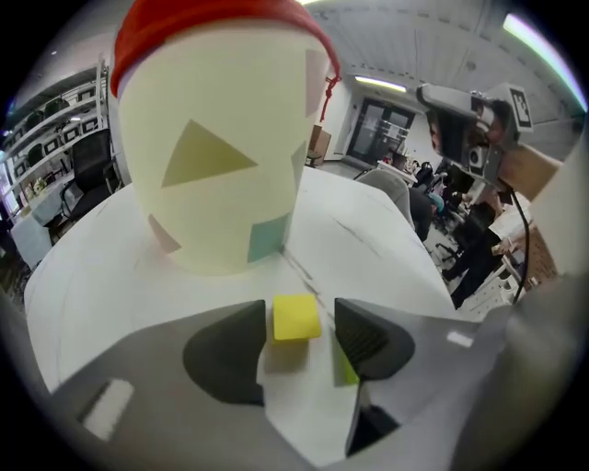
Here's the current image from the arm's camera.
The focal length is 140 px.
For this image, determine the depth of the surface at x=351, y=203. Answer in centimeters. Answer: Somewhere near 31.4 centimeters.
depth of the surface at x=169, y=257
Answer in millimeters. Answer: Depth: 113 millimeters.
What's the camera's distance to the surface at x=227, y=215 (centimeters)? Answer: Estimated at 8.6 centimeters.
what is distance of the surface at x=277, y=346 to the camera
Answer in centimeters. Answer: It's about 9.1 centimeters away.
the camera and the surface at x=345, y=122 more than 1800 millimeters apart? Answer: yes
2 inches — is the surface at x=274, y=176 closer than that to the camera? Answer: no
